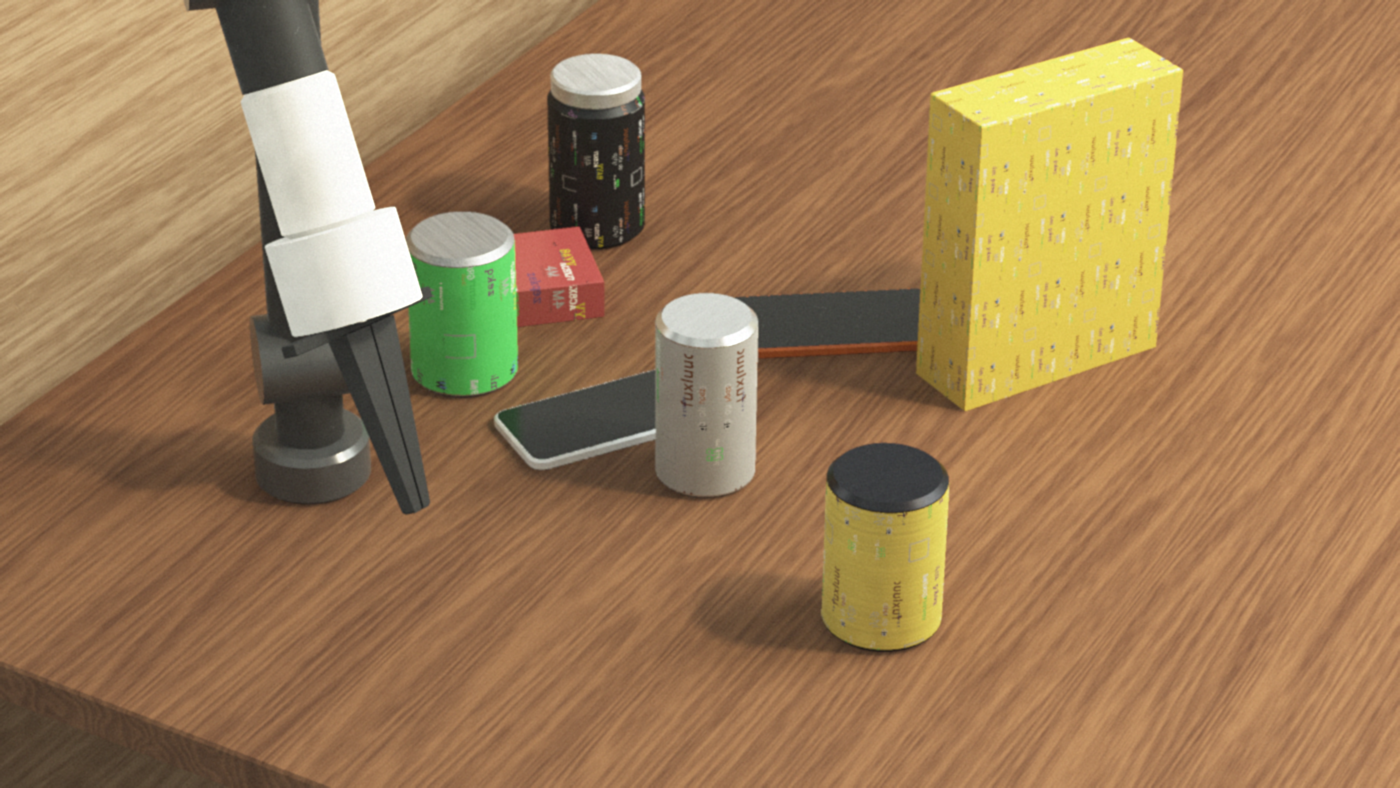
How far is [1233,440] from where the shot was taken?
2.133 metres

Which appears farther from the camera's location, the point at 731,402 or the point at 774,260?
the point at 774,260

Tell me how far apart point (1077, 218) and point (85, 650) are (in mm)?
720

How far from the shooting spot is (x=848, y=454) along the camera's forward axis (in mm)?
1912

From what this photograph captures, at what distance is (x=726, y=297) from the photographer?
2.048 meters

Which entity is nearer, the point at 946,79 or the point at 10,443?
the point at 10,443

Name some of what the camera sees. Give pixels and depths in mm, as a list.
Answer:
- can [463, 304]: 2128 mm

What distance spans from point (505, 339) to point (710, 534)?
0.229 meters

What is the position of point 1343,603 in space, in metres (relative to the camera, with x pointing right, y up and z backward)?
(0.403, -0.131, -1.973)

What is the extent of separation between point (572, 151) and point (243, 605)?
0.500 m

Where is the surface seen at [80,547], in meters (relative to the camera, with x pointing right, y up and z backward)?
(-0.396, -0.098, -2.014)

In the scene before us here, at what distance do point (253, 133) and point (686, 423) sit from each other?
1.751 feet

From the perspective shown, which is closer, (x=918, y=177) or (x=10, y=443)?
(x=10, y=443)

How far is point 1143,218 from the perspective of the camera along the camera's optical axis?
2.167 metres

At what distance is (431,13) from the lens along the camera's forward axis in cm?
268.2

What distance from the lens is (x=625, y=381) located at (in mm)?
2176

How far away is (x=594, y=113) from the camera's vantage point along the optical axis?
7.506 ft

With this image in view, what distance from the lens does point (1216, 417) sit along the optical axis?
2.157 meters
